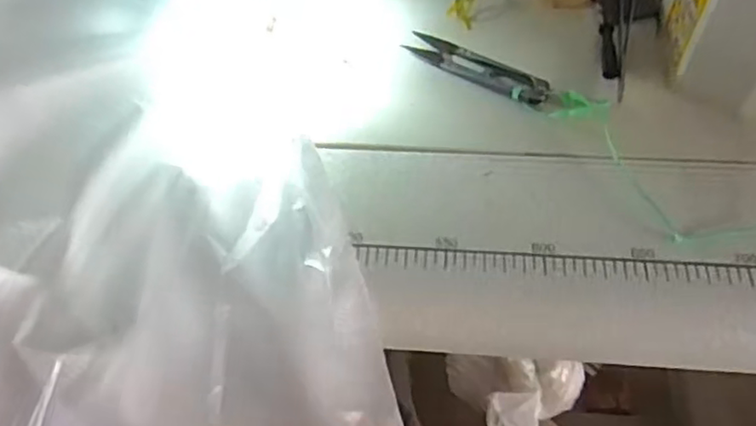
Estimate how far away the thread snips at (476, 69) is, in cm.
41.1
